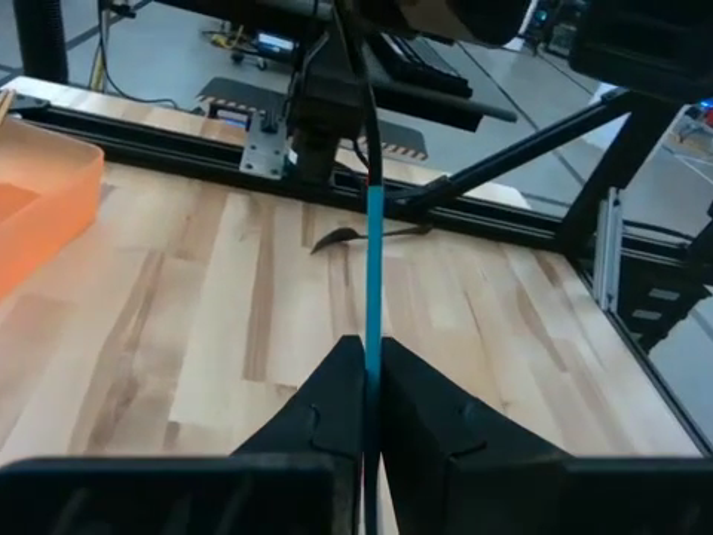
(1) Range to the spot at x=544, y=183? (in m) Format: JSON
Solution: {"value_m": 3.197}
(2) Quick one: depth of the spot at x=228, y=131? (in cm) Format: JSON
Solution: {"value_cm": 64.8}
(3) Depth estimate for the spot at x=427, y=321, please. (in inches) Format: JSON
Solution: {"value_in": 18.6}
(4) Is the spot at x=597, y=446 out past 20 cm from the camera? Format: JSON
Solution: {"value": true}
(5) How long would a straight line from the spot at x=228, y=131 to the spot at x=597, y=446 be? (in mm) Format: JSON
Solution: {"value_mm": 557}
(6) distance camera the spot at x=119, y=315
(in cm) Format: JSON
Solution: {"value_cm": 36.5}
